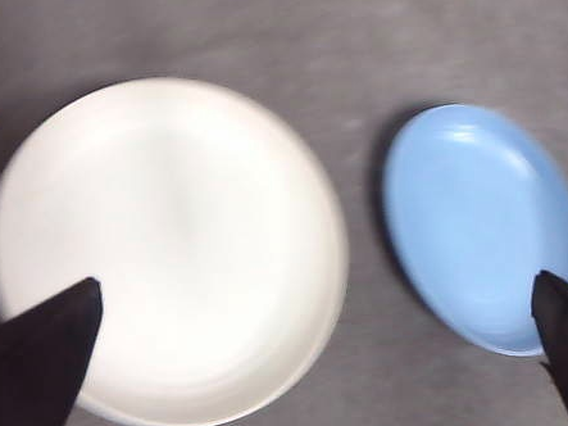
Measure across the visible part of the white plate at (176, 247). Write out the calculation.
Physical size ~ 20.6 cm
Edge pixels: (52, 116), (291, 386)
Size in pixels = sqrt((291 - 52)**2 + (386 - 116)**2) = 361 px
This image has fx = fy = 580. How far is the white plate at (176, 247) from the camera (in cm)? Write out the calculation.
Depth = focal length * physical size / size in pixels = 580 * 20.6 / 361 = 33.1 cm
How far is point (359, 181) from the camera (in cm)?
44.2
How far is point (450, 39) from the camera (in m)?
0.564
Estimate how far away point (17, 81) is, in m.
0.353
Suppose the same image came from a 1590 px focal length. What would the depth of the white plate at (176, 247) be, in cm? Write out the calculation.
Depth = focal length * physical size / size in pixels = 1590 * 20.6 / 361 = 90.7 cm
